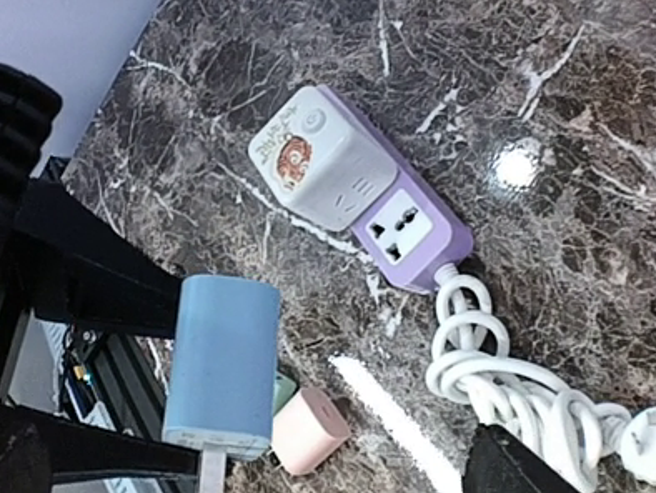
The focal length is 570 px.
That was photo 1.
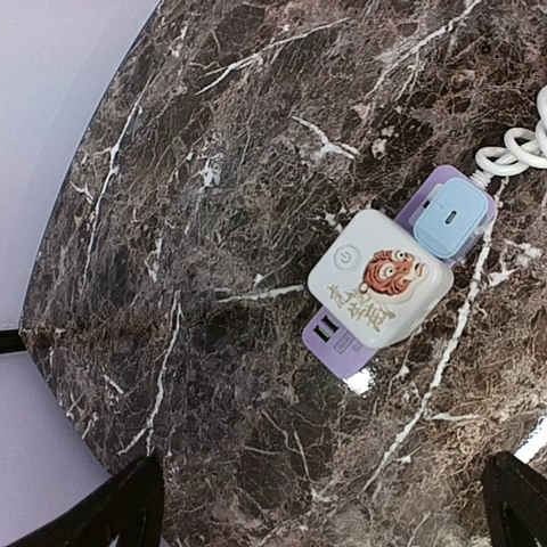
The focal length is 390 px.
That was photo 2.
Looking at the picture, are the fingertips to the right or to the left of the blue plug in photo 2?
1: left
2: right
1

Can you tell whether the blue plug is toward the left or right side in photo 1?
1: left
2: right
1

